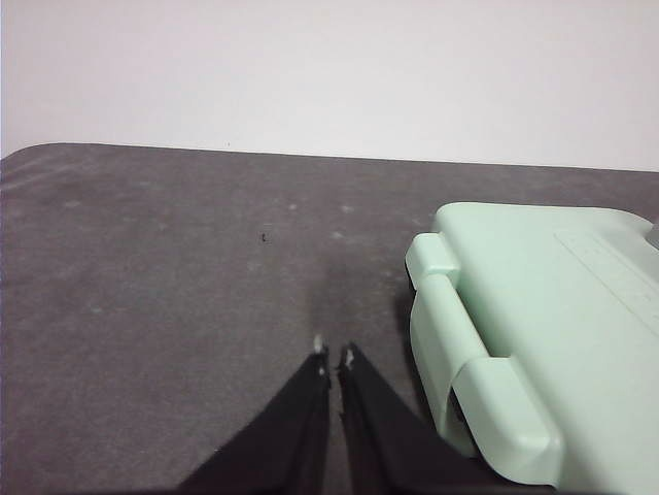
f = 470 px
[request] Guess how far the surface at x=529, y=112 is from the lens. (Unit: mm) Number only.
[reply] 706
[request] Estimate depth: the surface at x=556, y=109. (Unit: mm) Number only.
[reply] 707
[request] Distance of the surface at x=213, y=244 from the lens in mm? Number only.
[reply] 447
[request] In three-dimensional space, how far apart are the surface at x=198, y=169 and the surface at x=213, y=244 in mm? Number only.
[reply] 215
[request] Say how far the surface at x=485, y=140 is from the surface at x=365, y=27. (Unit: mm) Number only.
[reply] 250
